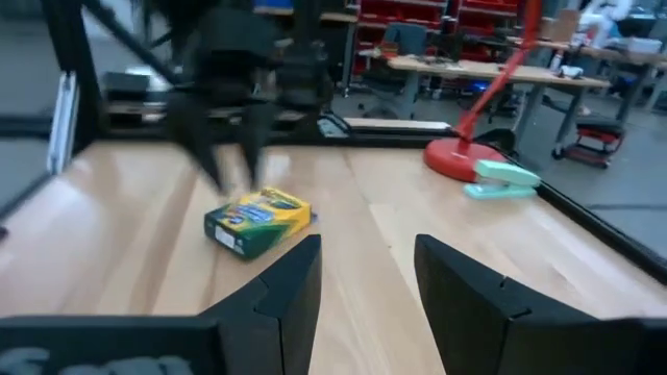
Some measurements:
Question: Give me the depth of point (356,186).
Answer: 20.2 in

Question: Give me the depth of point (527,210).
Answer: 19.7 in

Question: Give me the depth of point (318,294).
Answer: 3.7 in

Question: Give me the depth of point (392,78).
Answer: 128.3 in

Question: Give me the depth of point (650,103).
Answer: 174.5 in

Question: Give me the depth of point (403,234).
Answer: 16.5 in

